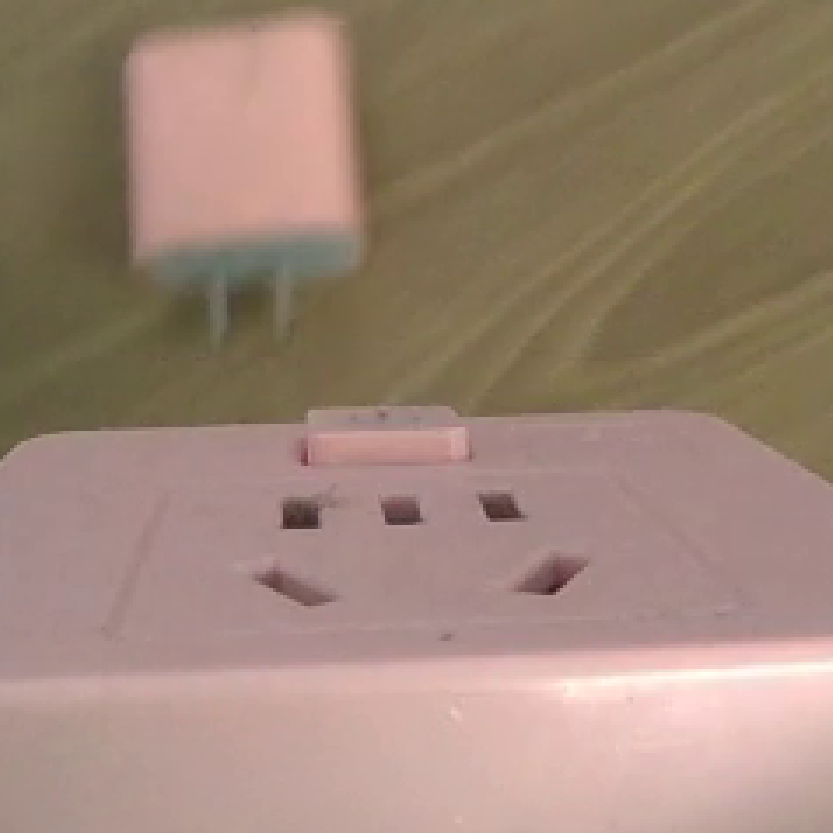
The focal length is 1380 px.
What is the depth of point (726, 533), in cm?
8.7
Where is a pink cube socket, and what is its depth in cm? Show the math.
Location: (246, 197)
Edges: (229, 27), (253, 281)
Size in the image = √((253 − 229)² + (281 − 27)²) = 255 px
Actual size ≈ 4.7 cm
Distance from the camera = focal length × actual size ÷ size in the image = 1380 × 4.7 ÷ 255 = 25.4 cm
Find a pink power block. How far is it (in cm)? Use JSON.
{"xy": [362, 775], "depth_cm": 6.5}
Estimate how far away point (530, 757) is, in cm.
6.6
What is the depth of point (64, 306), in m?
0.27
